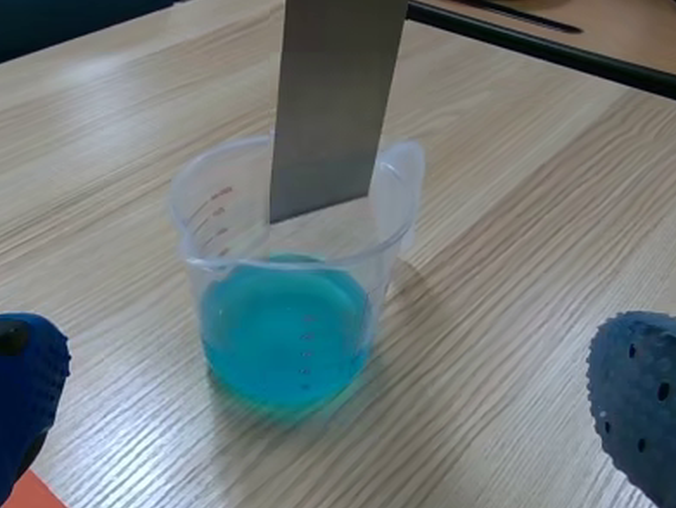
distance the surface at (362, 241) and the strip at (343, 42)
Answer in centimeters. Round it. Return JSON. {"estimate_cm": 12}
Which of these is closer to the viewer: the strip at (343, 42) or the surface at (362, 241)? Return JSON. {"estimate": "strip at (343, 42)"}
Identify whichever of the surface at (619, 474) and the surface at (144, 111) lies farther from the camera. Return JSON. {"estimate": "surface at (144, 111)"}
closer one? the surface at (410, 247) / the surface at (536, 500)
Return JSON. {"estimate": "surface at (536, 500)"}
The surface at (123, 501) and the surface at (139, 443): distance, in centimeters? Round it. Return JSON. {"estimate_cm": 3}
What's the range from the camera to the surface at (123, 501), in centimeters? Round it. Return JSON. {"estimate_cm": 24}
